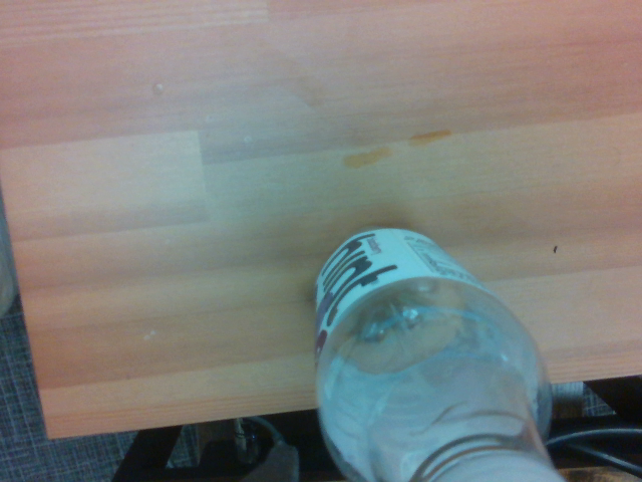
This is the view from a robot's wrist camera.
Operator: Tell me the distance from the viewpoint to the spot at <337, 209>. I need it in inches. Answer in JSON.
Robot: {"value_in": 11.6}
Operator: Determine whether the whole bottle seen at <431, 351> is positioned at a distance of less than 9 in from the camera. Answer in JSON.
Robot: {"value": true}
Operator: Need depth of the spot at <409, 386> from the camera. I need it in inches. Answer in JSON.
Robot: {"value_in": 6.4}
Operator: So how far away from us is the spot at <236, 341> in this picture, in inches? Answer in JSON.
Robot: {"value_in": 11.9}
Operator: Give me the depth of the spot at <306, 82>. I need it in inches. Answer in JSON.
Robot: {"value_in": 11.2}
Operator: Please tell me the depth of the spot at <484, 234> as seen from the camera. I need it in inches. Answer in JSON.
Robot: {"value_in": 11.7}
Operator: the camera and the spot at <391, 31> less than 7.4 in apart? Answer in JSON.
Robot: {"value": false}
